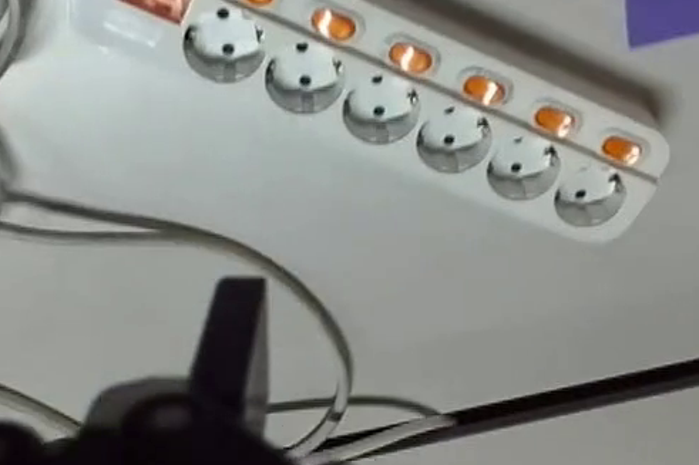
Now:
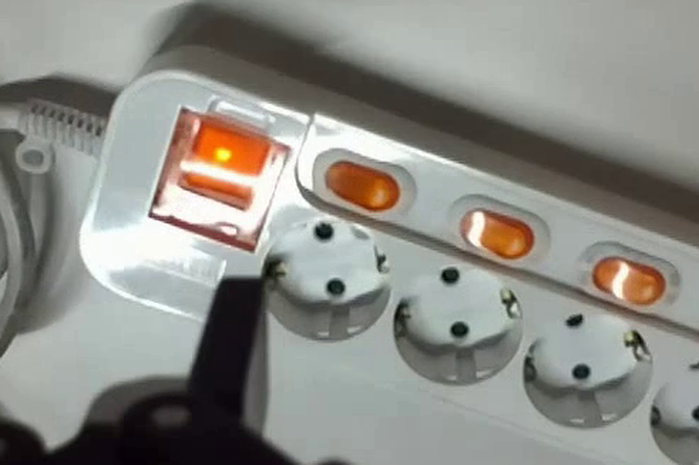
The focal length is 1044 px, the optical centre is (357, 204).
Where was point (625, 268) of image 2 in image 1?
[410, 49]
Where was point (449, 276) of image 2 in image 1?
[301, 47]
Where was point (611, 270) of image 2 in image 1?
[401, 50]
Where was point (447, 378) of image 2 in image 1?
[295, 110]
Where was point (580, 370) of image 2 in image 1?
[378, 110]
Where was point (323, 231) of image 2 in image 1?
[223, 13]
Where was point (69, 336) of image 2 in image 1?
[41, 68]
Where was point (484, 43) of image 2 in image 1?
out of view
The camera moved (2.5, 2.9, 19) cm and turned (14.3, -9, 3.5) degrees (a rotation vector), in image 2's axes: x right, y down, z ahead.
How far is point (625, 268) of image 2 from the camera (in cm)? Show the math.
Match in image 1: (410, 49)
Lens distortion: small
Corrected for the turn = (410, 49) rotated by (-14.3, 9, -3.5) degrees = (575, 303)
Shift in x = 575 - 625 = -50 px
Pixels from centre = 575 - 357 = 218 px
Depth = (focal length * move right - pixels from centre * move ahead) / shift = (1044 * 2.5 - 218 * 19) / (-50) = (2610 - 4142) / (-50) = -1532 / (-50) = 30.6 cm
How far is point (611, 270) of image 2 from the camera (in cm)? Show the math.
Match in image 1: (401, 50)
Lens distortion: small
Corrected for the turn = (401, 50) rotated by (-14.3, 9, -3.5) degrees = (566, 304)
Shift in x = 566 - 611 = -45 px
Pixels from centre = 566 - 357 = 209 px
Depth = (focal length * move right - pixels from centre * move ahead) / shift = (1044 * 2.5 - 209 * 19) / (-45) = (2610 - 3971) / (-45) = -1361 / (-45) = 30.2 cm
